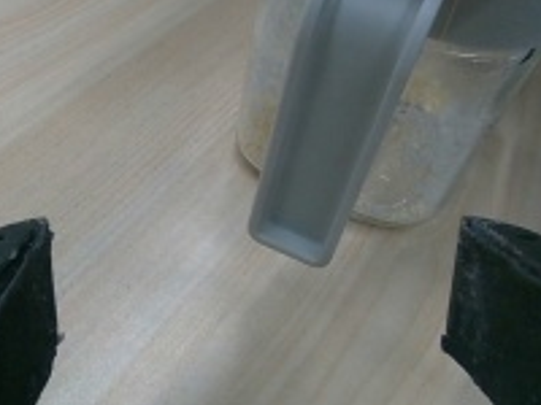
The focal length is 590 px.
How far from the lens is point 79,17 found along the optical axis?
0.757 feet

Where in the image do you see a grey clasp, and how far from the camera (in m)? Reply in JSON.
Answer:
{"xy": [344, 103], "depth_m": 0.120}

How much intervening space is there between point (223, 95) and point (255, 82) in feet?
0.15

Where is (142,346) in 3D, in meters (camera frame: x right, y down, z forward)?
(-0.033, 0.037, 0.145)

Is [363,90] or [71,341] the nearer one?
[363,90]

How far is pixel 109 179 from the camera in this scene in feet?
0.58

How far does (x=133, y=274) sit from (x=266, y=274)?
0.122 feet

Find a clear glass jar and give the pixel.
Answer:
[393,144]

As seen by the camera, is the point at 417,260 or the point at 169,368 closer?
the point at 169,368

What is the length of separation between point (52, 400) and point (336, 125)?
0.295 ft

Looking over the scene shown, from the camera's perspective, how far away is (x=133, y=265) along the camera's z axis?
0.16 metres

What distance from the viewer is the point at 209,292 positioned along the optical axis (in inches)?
6.26

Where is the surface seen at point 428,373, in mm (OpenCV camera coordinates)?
(40, 44, 156)

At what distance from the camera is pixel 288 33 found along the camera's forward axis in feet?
0.48

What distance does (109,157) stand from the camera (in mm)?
184

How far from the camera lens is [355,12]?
11.1 cm

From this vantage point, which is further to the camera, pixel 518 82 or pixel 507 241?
pixel 518 82

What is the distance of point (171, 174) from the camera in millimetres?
185
